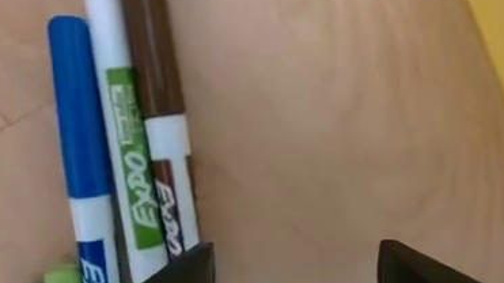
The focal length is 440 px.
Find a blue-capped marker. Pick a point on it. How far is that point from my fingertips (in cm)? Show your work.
Where the fingertips would meet: at (293, 257), depth ≈ 10.9 cm
Blue-capped marker: at (83, 155), depth ≈ 11.5 cm
Forward = object depth − fingertip depth = 11.5 − 10.9 = 0.6 cm
Right of the fingertips ≈ -5.4 cm
Down from the fingertips ≈ -2.6 cm
Distance = √(forward² + right² + down²) = √(0.6² + (-5.4)² + (-2.6)²) = 6.0 cm
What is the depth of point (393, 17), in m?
0.124
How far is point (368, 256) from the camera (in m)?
0.134
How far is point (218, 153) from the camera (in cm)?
12.7
